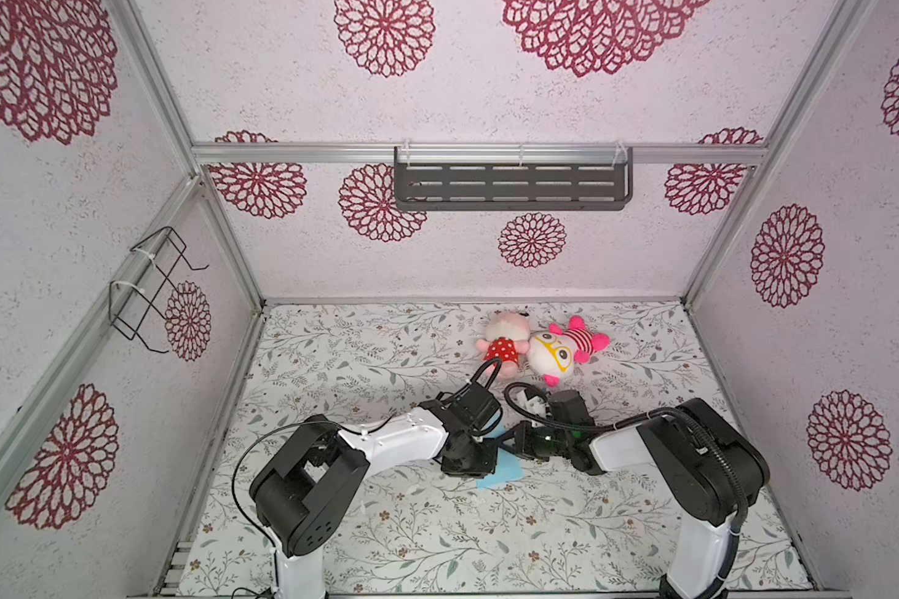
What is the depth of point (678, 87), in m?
0.870
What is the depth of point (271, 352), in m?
1.136
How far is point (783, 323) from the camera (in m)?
0.947
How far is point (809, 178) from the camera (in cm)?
87.4
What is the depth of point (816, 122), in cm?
86.0
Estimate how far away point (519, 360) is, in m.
1.064
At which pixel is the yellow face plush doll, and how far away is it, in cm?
(553, 353), 102.3 cm
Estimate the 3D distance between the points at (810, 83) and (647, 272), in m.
0.510
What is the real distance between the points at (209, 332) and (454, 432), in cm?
70.2
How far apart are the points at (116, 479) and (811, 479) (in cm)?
125.2
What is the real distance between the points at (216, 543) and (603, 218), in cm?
107.5
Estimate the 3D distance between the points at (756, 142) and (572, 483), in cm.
80.1
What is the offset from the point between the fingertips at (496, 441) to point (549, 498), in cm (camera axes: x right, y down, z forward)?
9.7, 9.7, -7.4
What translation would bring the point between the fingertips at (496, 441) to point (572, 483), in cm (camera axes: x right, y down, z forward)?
14.8, 7.4, -5.4
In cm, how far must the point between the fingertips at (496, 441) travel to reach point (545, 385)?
17.4
